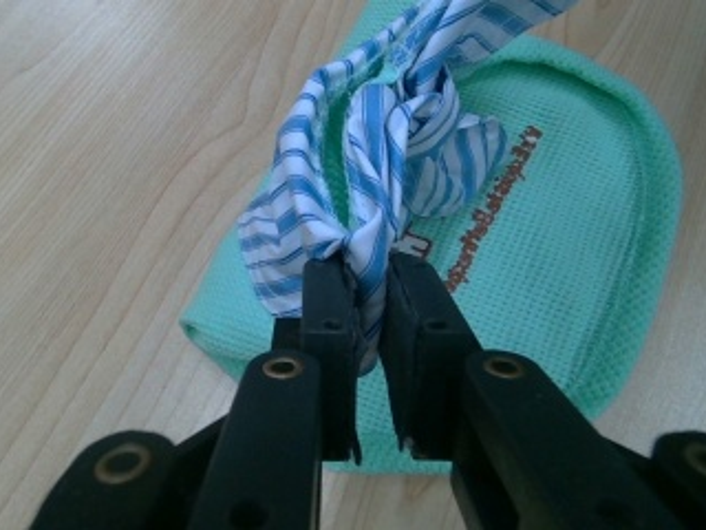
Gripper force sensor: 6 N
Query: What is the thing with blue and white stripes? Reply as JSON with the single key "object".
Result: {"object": "crumpled piece of striped cloth"}
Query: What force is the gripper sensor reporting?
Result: The gripper force sensor reports 6 N.
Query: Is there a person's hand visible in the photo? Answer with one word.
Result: No
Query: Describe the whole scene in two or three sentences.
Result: A black two-fingered gripper is holding a bunched-up piece of striped fabric. Below it, a mint-green textured fabric item with brown lettering lies on a light wood-grain surface.
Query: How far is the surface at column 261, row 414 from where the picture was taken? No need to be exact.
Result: I'd estimate 6 centimetres.
